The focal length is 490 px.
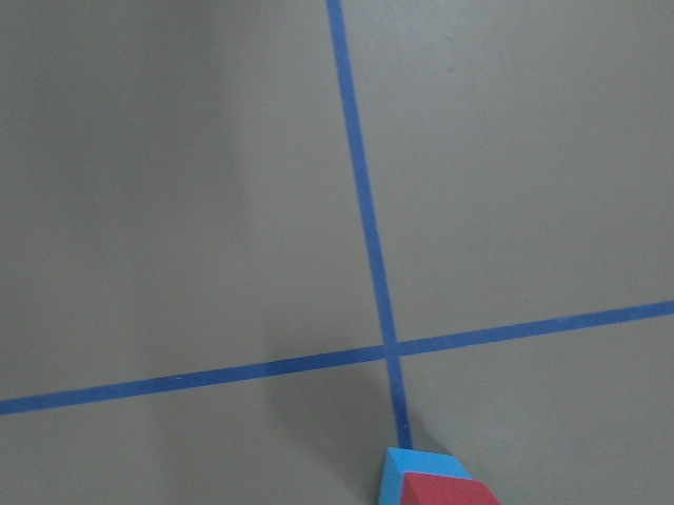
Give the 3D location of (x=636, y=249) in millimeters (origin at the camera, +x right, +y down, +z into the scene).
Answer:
(219, -3, 356)

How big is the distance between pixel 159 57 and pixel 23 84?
3.63 inches

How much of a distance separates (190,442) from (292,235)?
0.16 m

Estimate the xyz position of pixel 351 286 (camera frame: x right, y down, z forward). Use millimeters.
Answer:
(10, 23, 343)

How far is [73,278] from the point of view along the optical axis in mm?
331

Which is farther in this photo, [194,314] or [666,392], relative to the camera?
[666,392]

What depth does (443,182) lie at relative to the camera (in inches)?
13.64

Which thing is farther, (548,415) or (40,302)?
(548,415)

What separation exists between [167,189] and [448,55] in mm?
217

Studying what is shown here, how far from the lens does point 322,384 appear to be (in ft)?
1.12

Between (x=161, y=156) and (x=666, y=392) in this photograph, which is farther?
(x=666, y=392)

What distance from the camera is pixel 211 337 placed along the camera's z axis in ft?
1.10

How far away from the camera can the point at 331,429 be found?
0.34 meters

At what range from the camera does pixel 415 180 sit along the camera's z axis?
345 mm

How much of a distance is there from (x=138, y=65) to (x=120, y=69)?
0.48 inches

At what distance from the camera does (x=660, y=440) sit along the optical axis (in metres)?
0.36

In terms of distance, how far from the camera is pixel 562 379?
354 millimetres

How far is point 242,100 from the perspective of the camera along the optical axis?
337mm

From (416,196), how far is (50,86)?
26.0 centimetres

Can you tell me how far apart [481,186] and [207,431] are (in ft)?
0.84

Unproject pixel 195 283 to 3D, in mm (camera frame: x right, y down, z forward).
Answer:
(-97, 20, 336)
